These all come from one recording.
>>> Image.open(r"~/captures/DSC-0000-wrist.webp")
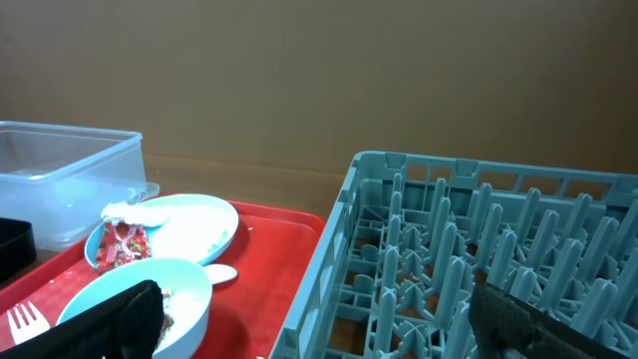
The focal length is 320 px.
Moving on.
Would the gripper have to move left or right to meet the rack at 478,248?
Right, I think.
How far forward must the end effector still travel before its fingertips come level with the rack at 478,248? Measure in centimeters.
23.7 centimetres along the approach axis.
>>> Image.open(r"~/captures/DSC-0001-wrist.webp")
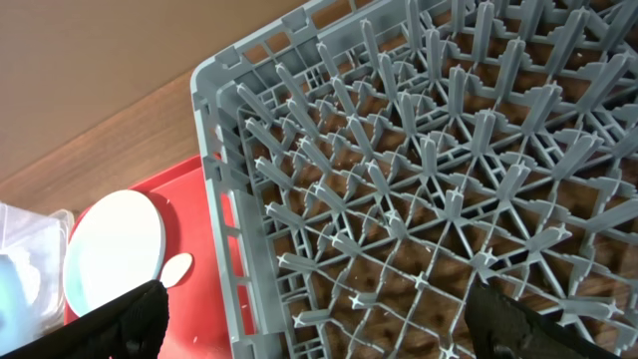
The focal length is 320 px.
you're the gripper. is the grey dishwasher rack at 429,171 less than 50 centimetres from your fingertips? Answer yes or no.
yes
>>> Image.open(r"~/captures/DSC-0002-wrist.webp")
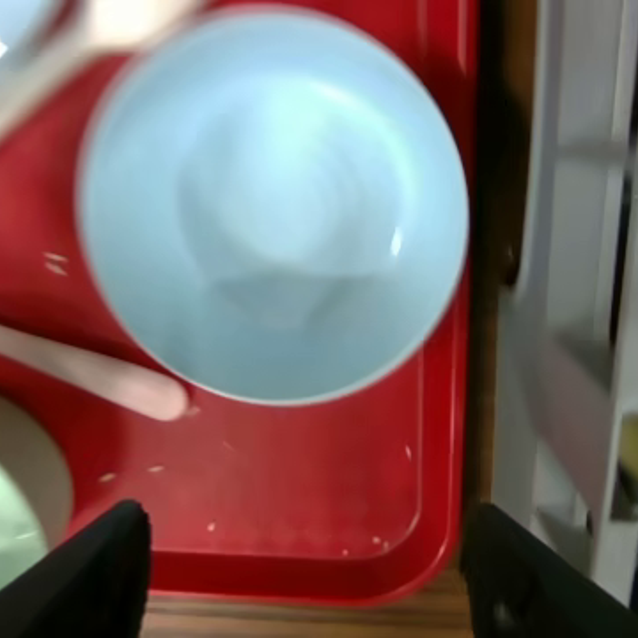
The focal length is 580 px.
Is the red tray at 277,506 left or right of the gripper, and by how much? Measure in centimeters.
It's 1.3 centimetres left.
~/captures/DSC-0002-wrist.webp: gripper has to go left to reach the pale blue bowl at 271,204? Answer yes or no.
yes
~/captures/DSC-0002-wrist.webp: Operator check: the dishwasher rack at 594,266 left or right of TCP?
The answer is right.
